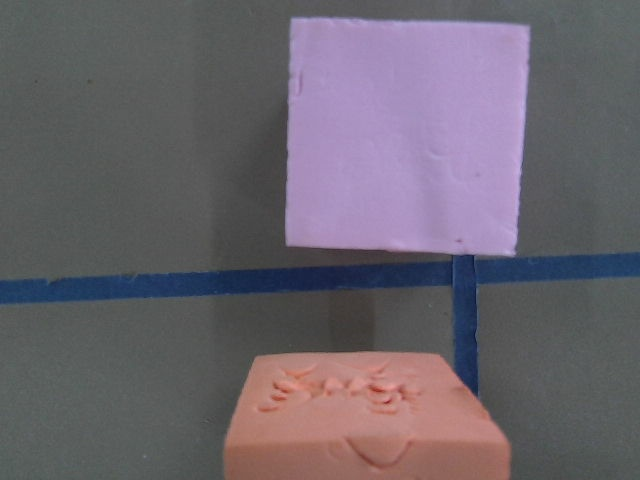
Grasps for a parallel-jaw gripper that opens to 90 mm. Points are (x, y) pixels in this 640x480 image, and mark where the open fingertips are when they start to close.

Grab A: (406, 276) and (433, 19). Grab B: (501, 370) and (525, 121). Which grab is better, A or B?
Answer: A

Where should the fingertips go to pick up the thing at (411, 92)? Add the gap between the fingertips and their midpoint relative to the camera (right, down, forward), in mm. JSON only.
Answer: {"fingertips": [[372, 275], [374, 18]], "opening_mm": 83, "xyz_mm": [17, -30, 152]}

